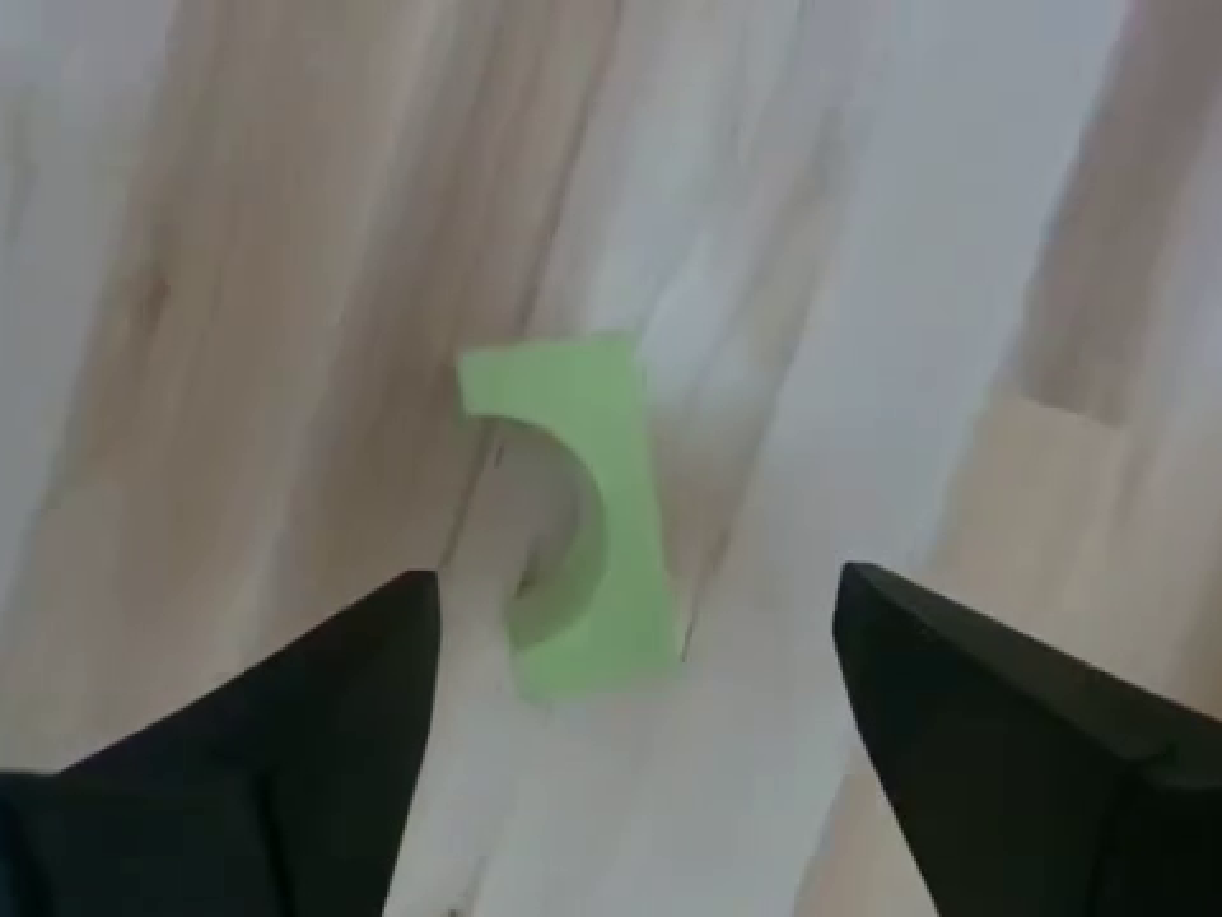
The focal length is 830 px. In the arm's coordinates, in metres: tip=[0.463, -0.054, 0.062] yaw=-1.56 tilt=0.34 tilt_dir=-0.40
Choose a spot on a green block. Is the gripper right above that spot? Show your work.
Green block: pixel (591, 620)
Going straight down, the gripper lands at: (585, 549)
Offset right in the image ≈ -0.001 m
Offset up in the image ≈ -0.011 m
Image right, in the arm's axes = (cos(yaw), sin(yaw)) = (cos(-1.56), sin(-1.56)) = (0.011, -1.000)
Image up, in the arm's axes = (-sin(yaw), cos(yaw)) = (1.000, 0.011)
Move = offset right × image right + offset up × image up = -0.001 × (0.011, -1.000) + (-0.011) × (1.000, 0.011) = (-0.011, 0.001) m
New position = tip + move = (0.463, -0.054) + (-0.011, 0.001) = (0.452, -0.053) m
Distance to move = √((-0.011)² + 0.001²) = 0.011 m
Lined up (within 0.02 m)? 0.011 < 0.02, so yes
